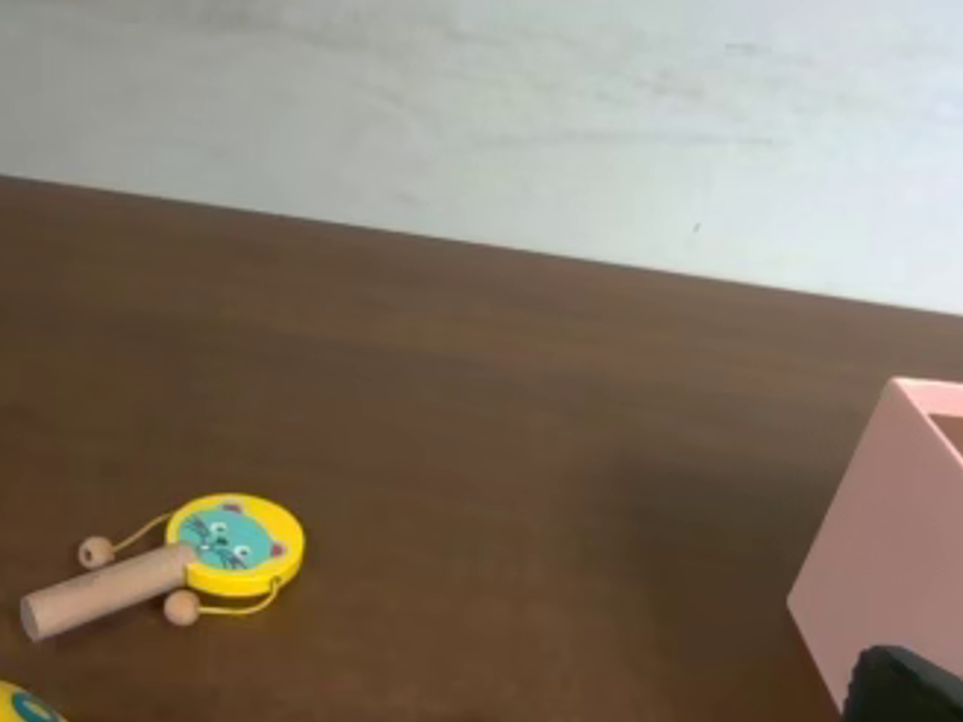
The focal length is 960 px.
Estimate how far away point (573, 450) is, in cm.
43.8
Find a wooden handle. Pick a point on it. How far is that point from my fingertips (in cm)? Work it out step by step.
Where the fingertips would meet: at (391, 703), depth ~ 9.5 cm
Wooden handle: at (98, 594), depth ~ 30.7 cm
Ahead = object depth - fingertip depth = 30.7 - 9.5 = 21.2 cm
Right of the fingertips ~ -9.7 cm
Down from the fingertips ~ 4.0 cm
Straight-line distance = sqrt(ahead**2 + right**2 + down**2) = sqrt(21.2**2 + (-9.7)**2 + 4.0**2) = 23.7 cm
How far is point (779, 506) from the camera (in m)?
0.419
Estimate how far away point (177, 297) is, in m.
0.516
